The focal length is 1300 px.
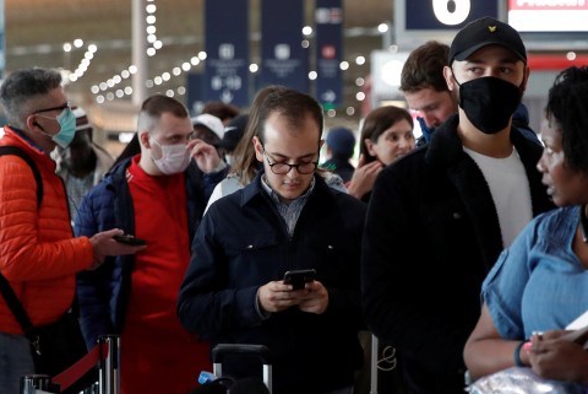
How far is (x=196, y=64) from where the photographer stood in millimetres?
46207

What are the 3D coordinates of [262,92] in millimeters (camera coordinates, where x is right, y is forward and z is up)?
(-100, 4220, 336)

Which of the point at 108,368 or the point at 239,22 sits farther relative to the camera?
the point at 239,22

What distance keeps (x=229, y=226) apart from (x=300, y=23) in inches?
851

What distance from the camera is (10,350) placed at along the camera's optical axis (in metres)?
4.49

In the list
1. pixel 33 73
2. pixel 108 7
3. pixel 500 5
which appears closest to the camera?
pixel 33 73

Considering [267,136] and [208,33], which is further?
[208,33]

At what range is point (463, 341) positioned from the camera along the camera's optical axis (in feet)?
9.33

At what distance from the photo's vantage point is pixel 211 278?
3817mm

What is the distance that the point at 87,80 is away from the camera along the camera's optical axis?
50.5m

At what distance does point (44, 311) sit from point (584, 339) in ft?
8.87

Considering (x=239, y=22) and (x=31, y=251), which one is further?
(x=239, y=22)

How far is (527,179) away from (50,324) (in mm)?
2133

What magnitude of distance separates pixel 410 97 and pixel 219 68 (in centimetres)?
2243

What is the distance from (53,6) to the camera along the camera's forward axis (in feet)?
101

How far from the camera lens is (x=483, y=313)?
262 cm

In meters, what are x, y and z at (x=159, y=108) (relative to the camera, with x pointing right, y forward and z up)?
(-0.51, 5.03, 0.34)

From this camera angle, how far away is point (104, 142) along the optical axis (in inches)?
1096

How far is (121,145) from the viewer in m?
27.4

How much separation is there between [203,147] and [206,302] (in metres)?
1.86

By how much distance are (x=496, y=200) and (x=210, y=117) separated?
3.76m

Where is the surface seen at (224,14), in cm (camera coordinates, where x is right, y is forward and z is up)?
(-132, 2517, 350)

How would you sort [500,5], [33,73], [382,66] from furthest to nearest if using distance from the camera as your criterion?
[382,66], [500,5], [33,73]
